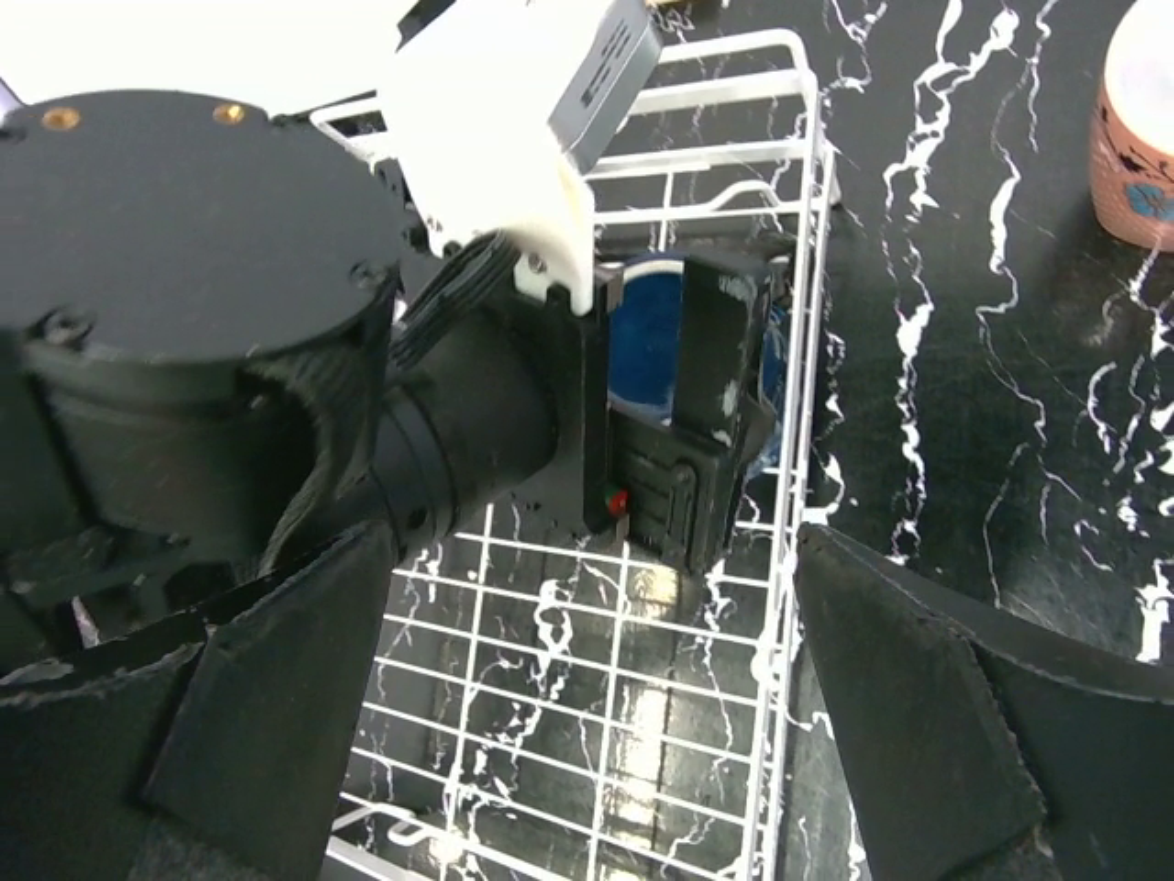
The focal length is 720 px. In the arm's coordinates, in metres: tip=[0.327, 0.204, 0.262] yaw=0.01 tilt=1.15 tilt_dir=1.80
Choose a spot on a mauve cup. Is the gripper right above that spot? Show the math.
Mauve cup: at (1130, 164)
Spot straight below the gripper: (700, 562)
Gap right in the image ≈ 0.141 m
Gap up in the image ≈ 0.141 m
Image right, in the arm's axes = (cos(yaw), sin(yaw)) = (cos(0.01), sin(0.01)) = (1.000, 0.010)
Image up, in the arm's axes = (-sin(yaw), cos(yaw)) = (-0.010, 1.000)
Move = gap right × image right + gap up × image up = 0.141 × (1.000, 0.010) + 0.141 × (-0.010, 1.000) = (0.140, 0.142) m
Target = tip + move = (0.327, 0.204) + (0.140, 0.142) = (0.467, 0.346) m
Length of the move = √(0.140² + 0.142²) = 0.199 m
Lined up (within 0.02 m)? 0.199 ≥ 0.02, so no
